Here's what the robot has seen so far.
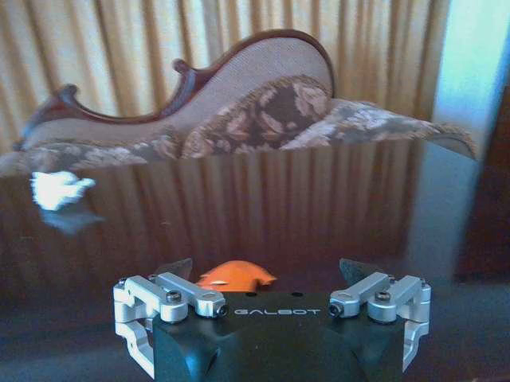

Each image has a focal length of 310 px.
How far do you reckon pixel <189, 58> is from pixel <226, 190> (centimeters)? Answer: Roughly 188.0 cm
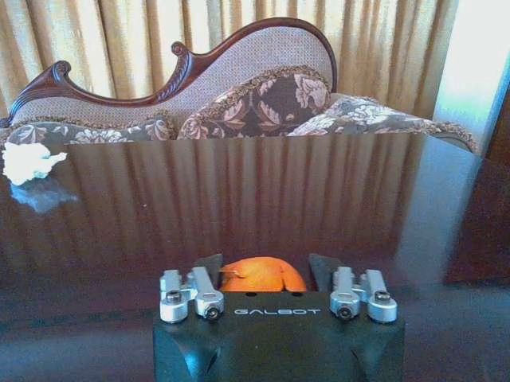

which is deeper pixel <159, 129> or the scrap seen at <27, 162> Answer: Pixel <159, 129>
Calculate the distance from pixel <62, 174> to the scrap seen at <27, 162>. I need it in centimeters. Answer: Roughly 3.7 cm
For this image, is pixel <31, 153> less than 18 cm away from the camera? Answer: Nope
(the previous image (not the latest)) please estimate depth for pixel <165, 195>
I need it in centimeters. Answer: Roughly 40.6 cm
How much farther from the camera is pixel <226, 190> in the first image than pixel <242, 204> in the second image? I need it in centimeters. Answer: 10.5 cm
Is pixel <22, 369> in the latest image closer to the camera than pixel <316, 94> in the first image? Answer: Yep
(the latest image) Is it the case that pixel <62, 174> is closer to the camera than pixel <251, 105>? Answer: Yep
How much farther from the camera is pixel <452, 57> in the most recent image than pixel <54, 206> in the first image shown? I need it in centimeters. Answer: 138.0 cm
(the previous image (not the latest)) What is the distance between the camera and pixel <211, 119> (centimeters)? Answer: Roughly 148.3 cm
